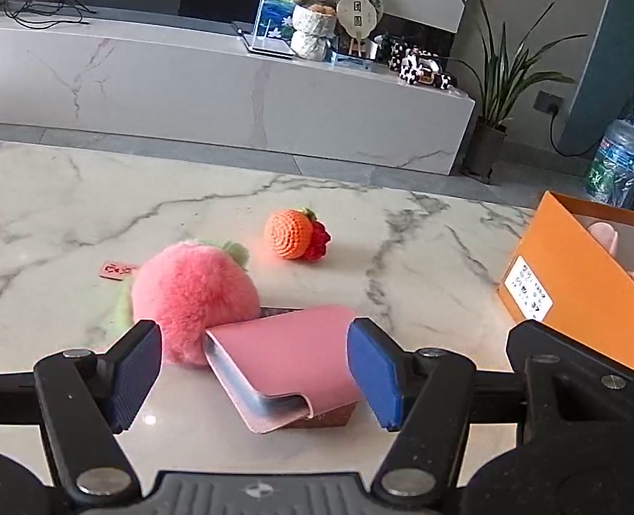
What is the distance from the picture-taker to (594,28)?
2.015 metres

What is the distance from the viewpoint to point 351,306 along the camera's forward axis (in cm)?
43.2

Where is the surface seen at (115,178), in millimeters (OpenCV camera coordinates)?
(-203, -78, 495)

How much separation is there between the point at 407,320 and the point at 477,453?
5.42 inches

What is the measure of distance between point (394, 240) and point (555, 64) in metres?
2.034

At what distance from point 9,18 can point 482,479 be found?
1.735 m

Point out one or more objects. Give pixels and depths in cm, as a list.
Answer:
- orange box [596,306]: 37.5 cm
- pink wallet [290,365]: 29.2 cm
- fluffy pink plush fruit [192,302]: 30.3 cm
- small orange crocheted fruit [290,233]: 44.0 cm

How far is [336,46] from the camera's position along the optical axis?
1.614 m

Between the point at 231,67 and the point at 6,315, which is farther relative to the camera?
the point at 231,67

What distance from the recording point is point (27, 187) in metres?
0.436

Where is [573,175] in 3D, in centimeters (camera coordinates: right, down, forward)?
(132.7, -38.6, 241.2)

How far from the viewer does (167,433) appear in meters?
0.282

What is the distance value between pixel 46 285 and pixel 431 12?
1835 mm

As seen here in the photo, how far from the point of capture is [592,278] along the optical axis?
1.252 feet

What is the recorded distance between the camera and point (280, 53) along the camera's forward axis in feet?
5.019

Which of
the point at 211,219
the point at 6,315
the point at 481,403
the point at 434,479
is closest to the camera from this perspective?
the point at 434,479

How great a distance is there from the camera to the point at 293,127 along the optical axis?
1.639 m

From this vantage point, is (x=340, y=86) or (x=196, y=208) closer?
(x=196, y=208)
